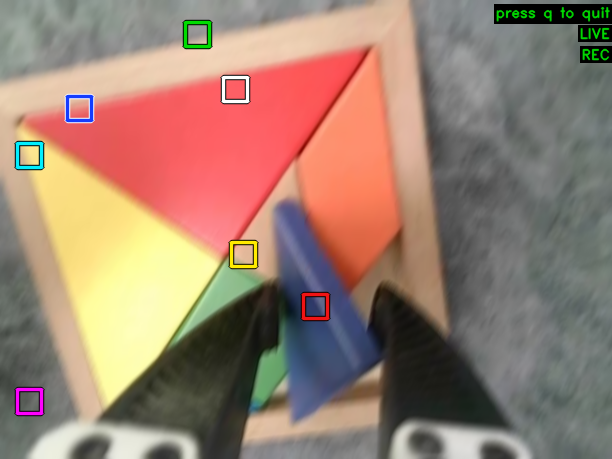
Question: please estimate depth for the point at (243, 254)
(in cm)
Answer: Roughly 13 centimetres from the viewpoint.

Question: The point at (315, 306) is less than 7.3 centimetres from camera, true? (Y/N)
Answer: N

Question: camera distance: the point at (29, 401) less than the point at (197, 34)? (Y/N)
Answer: N

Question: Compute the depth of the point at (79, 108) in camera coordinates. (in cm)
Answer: It's roughly 12 centimetres from the lens.

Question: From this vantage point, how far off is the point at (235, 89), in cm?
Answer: The camera is 12 centimetres from the point at (235, 89).

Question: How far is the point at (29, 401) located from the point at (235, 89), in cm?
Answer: Estimated: 13 centimetres.

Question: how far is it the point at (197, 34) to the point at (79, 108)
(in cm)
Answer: The distance is about 4 centimetres.

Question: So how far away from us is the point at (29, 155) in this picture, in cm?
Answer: The camera is 13 centimetres from the point at (29, 155).

